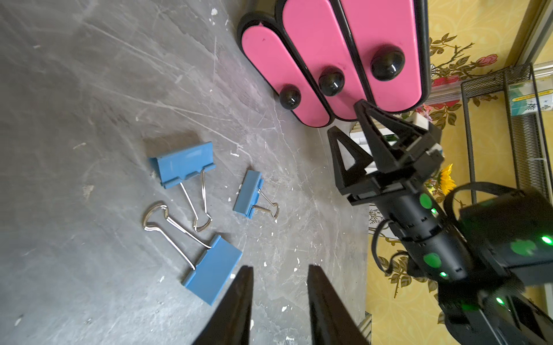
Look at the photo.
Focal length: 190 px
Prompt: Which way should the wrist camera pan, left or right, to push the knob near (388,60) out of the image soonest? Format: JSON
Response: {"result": "left"}

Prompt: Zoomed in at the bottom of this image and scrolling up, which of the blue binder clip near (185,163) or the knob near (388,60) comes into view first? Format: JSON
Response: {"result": "the blue binder clip"}

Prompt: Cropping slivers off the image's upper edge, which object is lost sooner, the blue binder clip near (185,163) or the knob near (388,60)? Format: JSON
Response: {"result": "the knob"}

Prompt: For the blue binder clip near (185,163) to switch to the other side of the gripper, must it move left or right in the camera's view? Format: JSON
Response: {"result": "right"}

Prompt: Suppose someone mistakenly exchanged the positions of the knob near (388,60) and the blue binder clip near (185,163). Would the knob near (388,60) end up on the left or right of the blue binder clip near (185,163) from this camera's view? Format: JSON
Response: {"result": "left"}

